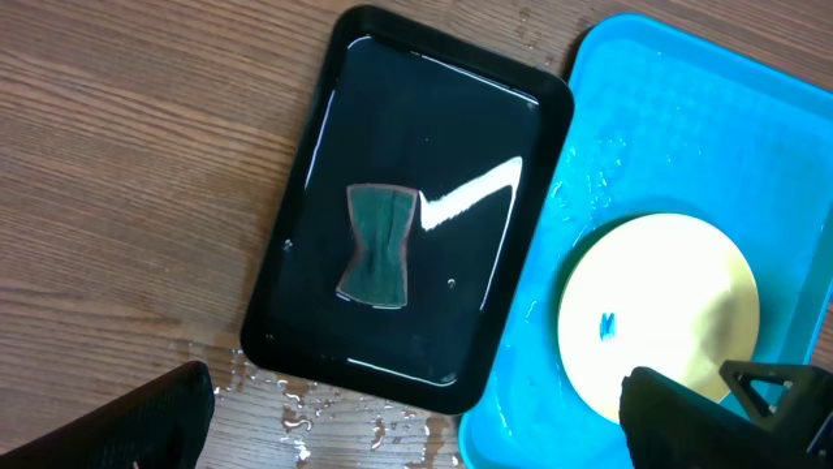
Question: What two moves in the plane perpendicular to the gripper's axis would put the TCP in line with the tray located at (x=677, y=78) (centimeters)?
Answer: 22.6 right, 3.4 up

Question: Determine the axial distance between the fingertips and the sponge. [centimeters]
Answer: 21.3

Question: tcp to the tray along the approach axis, how far
[centimeters]
Answer: 31.9

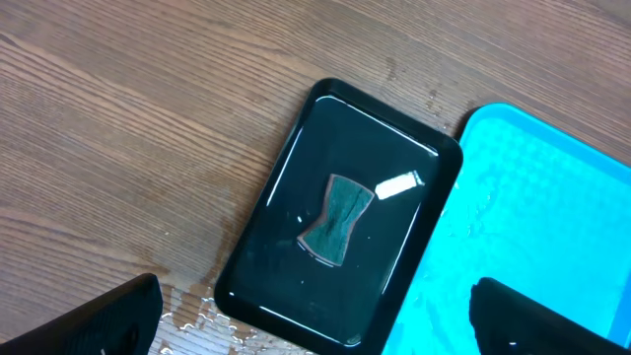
Question: Determine the axial distance between the fingertips and the black tray located at (x=286, y=197). [centimeters]
Answer: 24.9

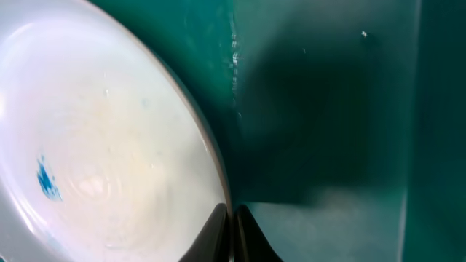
Question: Determine the axial distance between the fingertips and the light blue plate located at (x=109, y=145). [centimeters]
Answer: 2.8

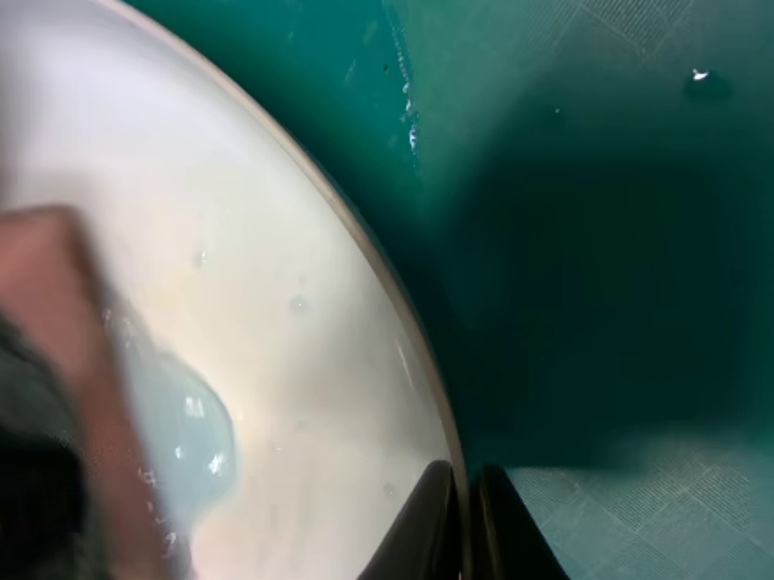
Question: Determine the axial distance between the fingertips and the sponge located at (x=11, y=375). [centimeters]
Answer: 1.8

